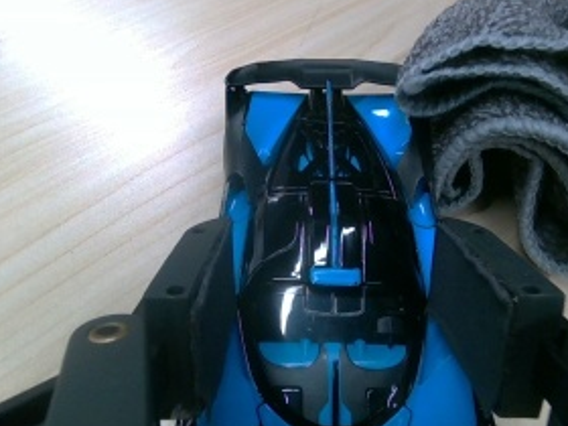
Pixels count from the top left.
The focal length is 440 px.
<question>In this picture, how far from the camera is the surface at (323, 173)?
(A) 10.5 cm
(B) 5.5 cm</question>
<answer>(A)</answer>
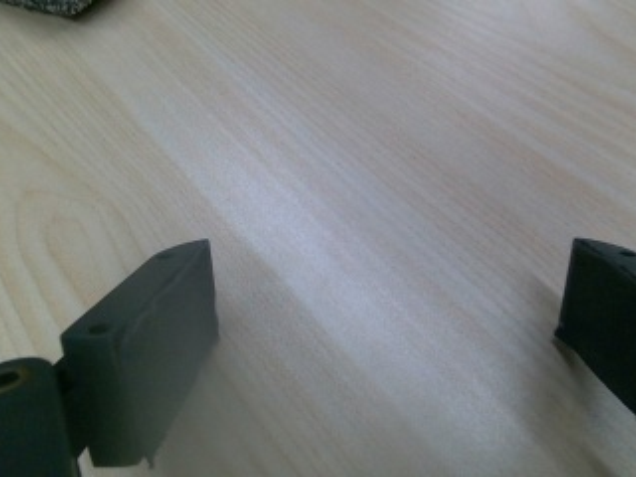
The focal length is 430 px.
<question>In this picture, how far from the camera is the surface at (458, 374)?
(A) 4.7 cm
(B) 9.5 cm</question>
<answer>(B)</answer>
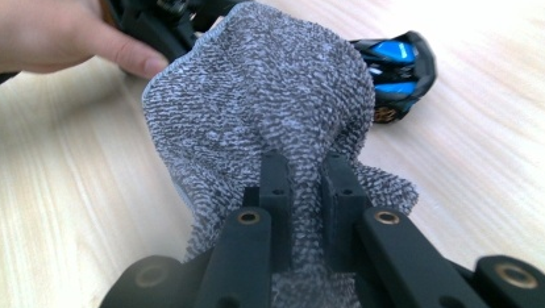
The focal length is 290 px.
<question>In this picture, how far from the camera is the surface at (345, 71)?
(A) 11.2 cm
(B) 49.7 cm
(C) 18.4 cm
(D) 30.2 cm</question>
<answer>(A)</answer>
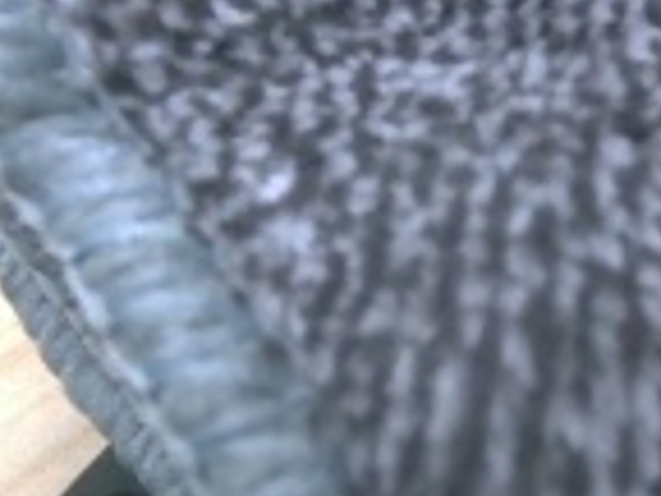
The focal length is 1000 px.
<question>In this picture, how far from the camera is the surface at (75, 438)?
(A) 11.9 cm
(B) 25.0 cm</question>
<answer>(A)</answer>
